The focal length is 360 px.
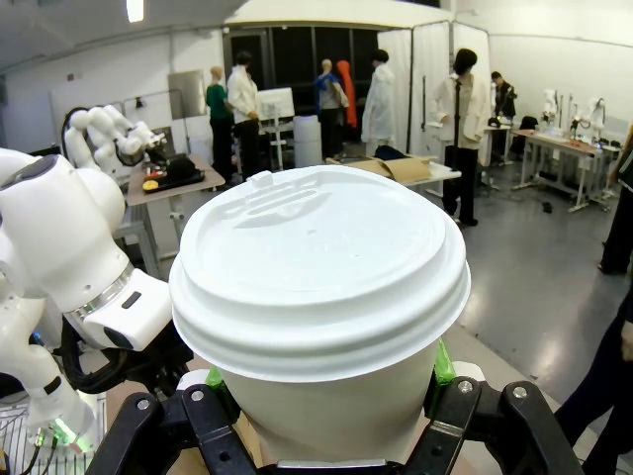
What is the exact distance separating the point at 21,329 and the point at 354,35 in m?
7.243

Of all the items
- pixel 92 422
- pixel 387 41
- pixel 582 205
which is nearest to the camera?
pixel 92 422

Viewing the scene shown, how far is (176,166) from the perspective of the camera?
1974 millimetres

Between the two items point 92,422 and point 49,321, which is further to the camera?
point 49,321

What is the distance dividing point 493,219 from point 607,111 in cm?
263.2

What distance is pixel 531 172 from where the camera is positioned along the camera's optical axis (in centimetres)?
481.6

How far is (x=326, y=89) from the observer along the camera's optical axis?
17.625ft

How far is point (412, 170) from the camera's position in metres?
1.939

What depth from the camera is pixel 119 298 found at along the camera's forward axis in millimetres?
278

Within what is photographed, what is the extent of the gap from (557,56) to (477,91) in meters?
2.877

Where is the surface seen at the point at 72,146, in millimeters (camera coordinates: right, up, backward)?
(-1370, 549, -1639)

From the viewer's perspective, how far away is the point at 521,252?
2.960 m

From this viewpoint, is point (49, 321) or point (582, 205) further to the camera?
point (582, 205)

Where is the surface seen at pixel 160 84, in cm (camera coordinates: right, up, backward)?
(-264.9, 271.3, -528.8)

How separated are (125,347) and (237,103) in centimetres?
415.4

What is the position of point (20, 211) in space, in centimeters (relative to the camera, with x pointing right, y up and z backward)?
(-23.9, 2.7, -21.8)

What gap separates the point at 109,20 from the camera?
3728 mm

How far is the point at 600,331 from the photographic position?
6.181 feet

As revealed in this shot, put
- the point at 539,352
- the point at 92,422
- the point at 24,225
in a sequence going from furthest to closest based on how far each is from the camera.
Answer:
1. the point at 539,352
2. the point at 92,422
3. the point at 24,225

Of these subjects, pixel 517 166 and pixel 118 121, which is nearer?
pixel 118 121

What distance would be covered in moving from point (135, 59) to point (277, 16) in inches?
101.63

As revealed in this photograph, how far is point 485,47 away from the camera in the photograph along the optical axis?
4.074 m

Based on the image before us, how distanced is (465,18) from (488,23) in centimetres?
63.4
